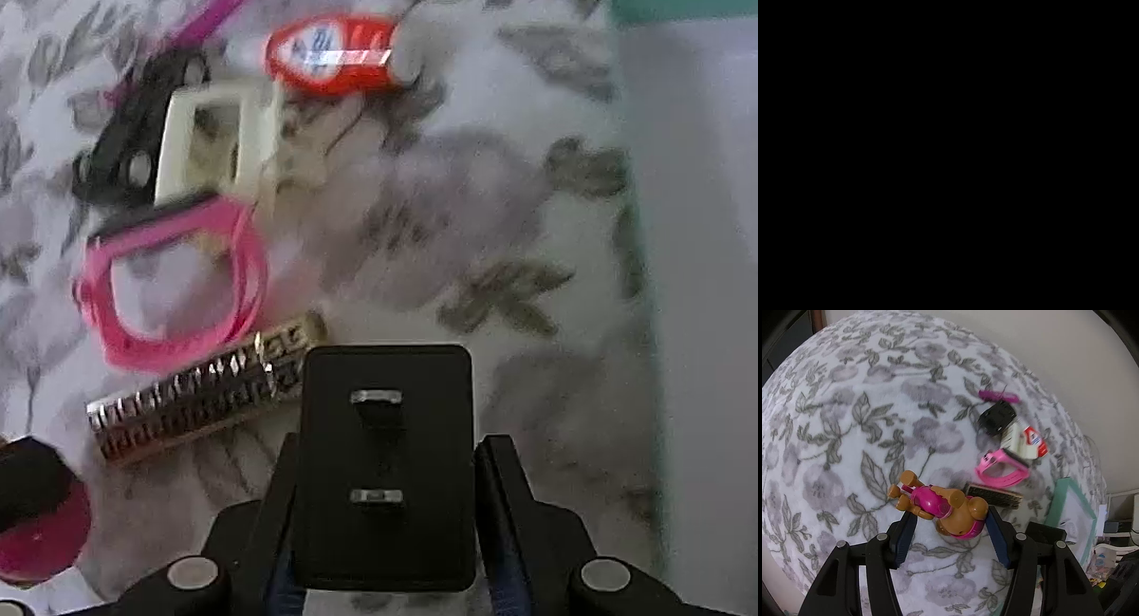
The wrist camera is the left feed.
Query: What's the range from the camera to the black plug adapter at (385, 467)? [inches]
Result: 3.6 in
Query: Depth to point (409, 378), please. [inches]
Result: 3.8 in
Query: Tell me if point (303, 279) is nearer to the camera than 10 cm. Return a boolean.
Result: false
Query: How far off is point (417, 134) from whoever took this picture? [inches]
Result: 7.9 in
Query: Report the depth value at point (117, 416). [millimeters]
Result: 181 mm
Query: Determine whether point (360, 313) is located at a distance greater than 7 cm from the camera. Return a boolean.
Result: true
